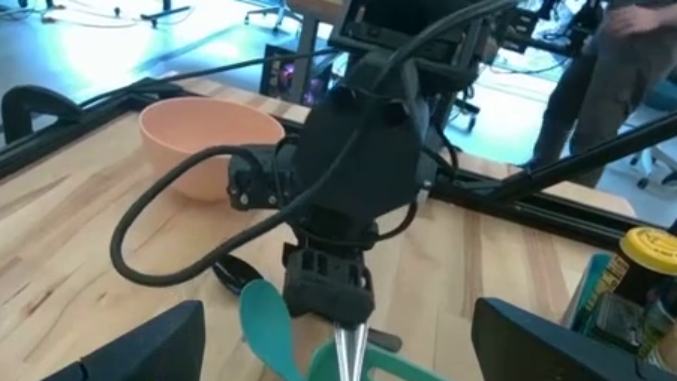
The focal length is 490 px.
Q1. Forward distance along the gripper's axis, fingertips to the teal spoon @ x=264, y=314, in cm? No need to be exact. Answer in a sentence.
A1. Only counting the approach direction, the teal spoon @ x=264, y=314 is forward of the fingertip plane by 18 centimeters.

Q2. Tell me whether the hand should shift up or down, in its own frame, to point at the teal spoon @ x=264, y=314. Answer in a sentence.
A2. In the end effector's frame, pointing straight at the teal spoon @ x=264, y=314 requires the gripper to move down.

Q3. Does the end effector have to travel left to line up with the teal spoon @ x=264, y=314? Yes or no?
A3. yes

